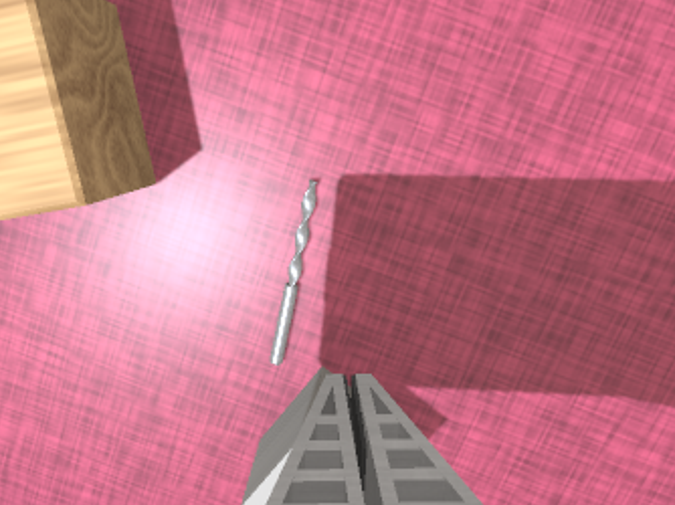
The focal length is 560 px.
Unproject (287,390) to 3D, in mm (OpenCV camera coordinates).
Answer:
(-15, 43, 172)

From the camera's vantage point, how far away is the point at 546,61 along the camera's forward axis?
15.0 centimetres

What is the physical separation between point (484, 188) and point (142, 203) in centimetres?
9.7

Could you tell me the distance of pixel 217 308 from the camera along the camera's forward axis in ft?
0.548

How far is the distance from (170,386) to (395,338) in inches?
2.81

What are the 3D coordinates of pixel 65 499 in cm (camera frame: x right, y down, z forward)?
(-9.1, 8.3, 18.3)

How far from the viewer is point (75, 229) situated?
163mm

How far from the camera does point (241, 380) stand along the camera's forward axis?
17.2cm

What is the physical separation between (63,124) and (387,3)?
8.7 centimetres

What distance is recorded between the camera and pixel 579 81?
0.151 m

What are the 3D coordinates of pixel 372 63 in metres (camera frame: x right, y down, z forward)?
(0.009, -0.051, 0.151)

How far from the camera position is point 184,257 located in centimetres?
16.4

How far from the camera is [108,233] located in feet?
0.534

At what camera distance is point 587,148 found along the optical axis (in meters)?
0.155

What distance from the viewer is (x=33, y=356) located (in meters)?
0.172
